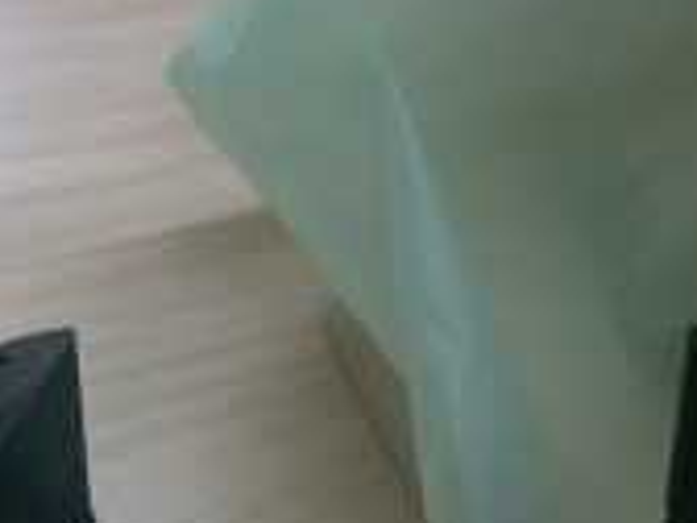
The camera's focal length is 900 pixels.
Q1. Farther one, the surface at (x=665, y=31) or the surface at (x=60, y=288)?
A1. The surface at (x=60, y=288).

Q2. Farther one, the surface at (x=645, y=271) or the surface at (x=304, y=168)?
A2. The surface at (x=304, y=168).

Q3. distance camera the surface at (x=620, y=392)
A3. 0.103 metres.

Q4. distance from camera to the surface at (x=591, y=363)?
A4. 0.102 metres.

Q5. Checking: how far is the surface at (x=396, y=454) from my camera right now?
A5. 0.177 metres.

